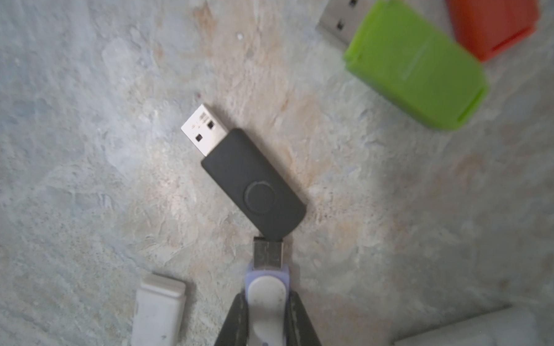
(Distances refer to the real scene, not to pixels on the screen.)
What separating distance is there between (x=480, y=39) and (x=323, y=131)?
0.051m

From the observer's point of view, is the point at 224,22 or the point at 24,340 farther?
the point at 24,340

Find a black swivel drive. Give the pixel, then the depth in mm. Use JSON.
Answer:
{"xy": [253, 182], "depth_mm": 77}

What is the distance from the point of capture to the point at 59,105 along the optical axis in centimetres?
7.7

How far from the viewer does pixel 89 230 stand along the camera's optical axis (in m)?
0.088

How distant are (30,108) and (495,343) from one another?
0.216m

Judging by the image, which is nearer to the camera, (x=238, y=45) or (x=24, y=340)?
(x=238, y=45)

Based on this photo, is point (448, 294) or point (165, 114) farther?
point (448, 294)

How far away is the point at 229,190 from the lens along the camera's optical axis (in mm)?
79

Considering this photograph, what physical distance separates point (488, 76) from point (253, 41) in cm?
8.4

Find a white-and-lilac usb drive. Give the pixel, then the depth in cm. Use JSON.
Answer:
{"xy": [268, 277], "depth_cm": 8.1}

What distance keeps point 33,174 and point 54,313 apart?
6.9 centimetres

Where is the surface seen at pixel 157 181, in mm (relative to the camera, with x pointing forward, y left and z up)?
(84, 50, -4)

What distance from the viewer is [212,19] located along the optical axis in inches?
2.86

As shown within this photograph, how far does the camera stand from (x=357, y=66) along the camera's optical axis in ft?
0.230

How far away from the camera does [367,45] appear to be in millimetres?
68

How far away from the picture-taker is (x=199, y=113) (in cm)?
7.4

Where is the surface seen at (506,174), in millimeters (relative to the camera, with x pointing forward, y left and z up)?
(87, -90, -1)

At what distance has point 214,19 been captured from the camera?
73mm
